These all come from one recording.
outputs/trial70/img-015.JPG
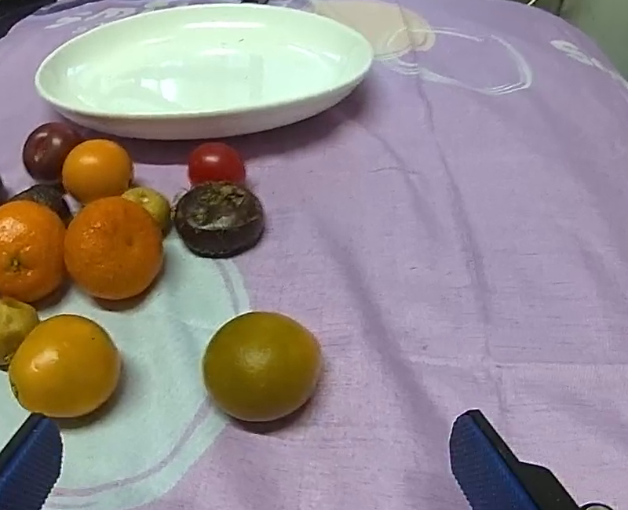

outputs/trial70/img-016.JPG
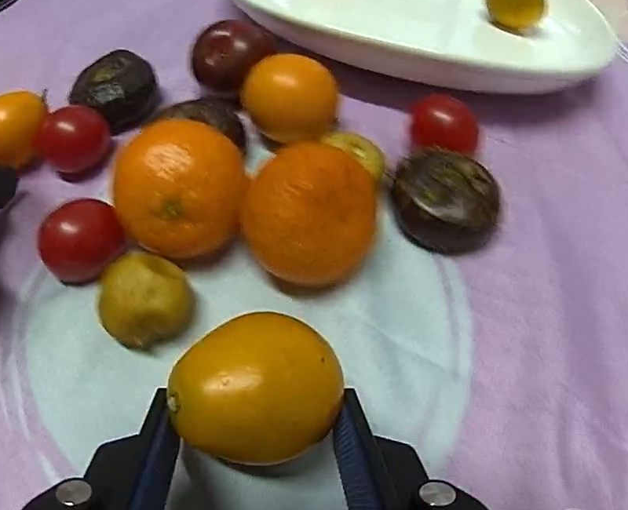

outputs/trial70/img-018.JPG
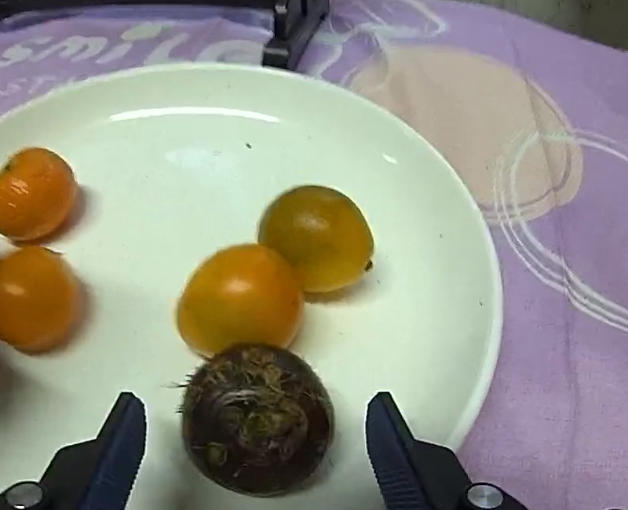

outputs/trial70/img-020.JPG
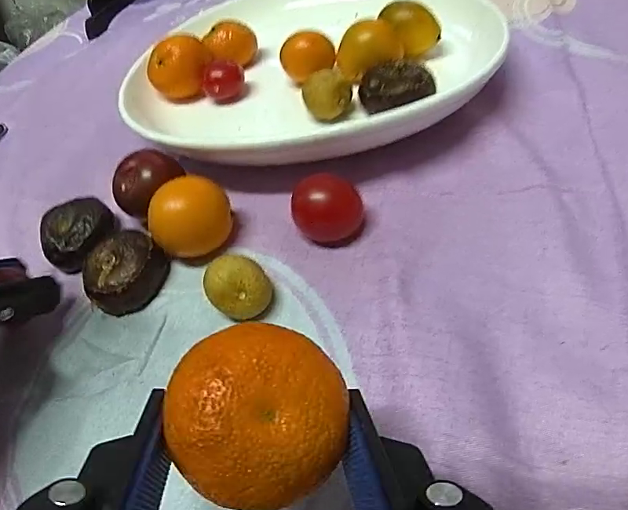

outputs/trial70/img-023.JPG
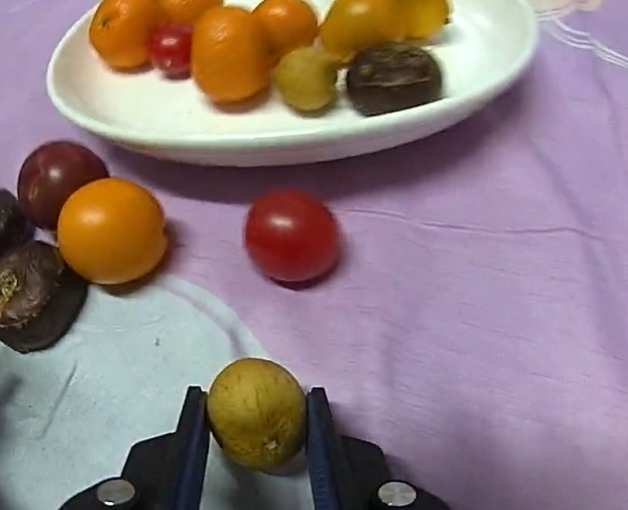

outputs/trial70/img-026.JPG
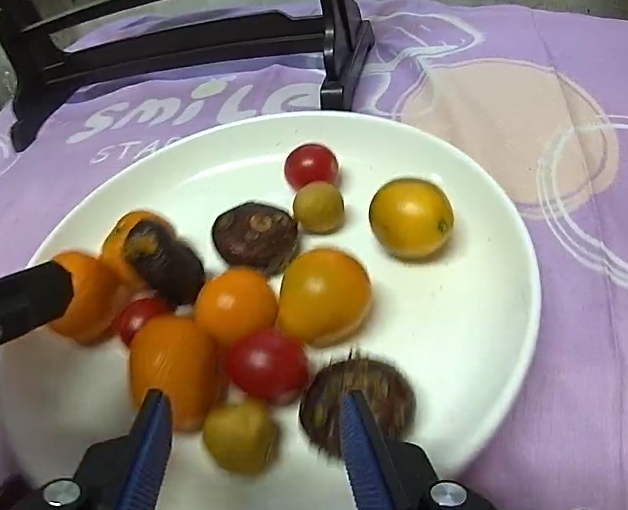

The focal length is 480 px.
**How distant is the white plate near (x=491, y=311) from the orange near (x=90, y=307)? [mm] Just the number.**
180

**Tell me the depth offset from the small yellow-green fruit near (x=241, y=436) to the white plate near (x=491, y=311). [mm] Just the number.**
33

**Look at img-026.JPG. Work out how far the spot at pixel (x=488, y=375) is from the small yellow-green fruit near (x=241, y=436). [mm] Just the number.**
92

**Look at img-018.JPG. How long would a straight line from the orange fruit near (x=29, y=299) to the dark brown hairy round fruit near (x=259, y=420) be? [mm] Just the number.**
88

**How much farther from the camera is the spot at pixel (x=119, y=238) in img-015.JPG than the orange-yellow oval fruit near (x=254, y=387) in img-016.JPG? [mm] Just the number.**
88

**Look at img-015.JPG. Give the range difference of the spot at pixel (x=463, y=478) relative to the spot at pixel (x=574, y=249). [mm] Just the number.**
-139

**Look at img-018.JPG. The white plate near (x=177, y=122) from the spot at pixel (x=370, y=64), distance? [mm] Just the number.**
142

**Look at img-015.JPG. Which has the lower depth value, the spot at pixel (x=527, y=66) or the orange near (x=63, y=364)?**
orange near (x=63, y=364)

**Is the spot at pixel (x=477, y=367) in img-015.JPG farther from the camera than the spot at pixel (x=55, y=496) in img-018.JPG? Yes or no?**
yes

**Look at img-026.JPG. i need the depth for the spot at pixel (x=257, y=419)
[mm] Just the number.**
163

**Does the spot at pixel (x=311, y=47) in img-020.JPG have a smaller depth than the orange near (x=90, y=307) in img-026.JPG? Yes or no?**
no

